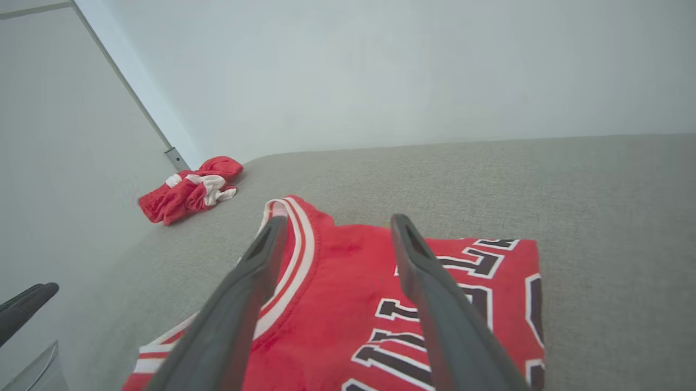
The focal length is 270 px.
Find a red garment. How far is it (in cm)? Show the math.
Position in the image: (192, 190)
Opposite edges: (143, 211), (241, 171)
Size in the image = sqrt((241 - 143)^2 + (211 - 171)^2) = 106 px
Real size ≈ 17.9 cm
Distance = focal length * real size / size in the image = 270 * 17.9 / 106 = 45.6 cm
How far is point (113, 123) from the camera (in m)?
0.857
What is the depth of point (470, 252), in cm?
16.6
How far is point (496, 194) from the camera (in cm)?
24.1
